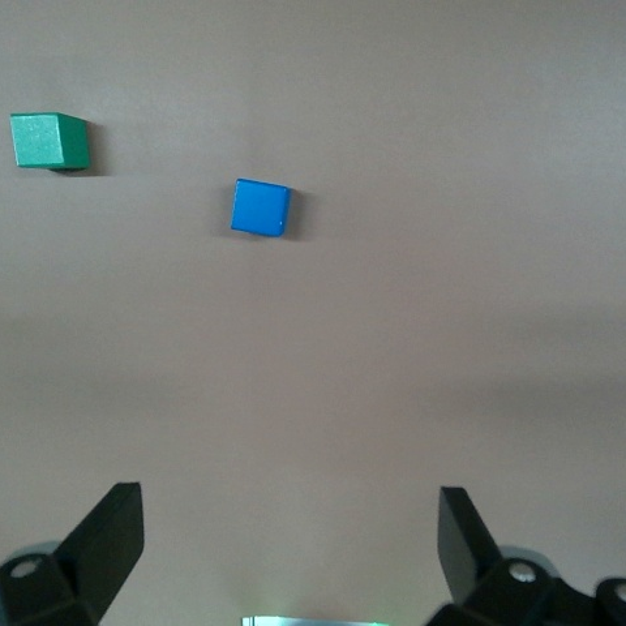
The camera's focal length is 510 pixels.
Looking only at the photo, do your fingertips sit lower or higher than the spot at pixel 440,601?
The fingertips are higher in the photo.
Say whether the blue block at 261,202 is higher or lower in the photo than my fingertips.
In the photo, the blue block at 261,202 appears higher than the fingertips.
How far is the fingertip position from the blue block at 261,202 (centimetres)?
Measured from the fingertips, the blue block at 261,202 is 36.3 centimetres away.
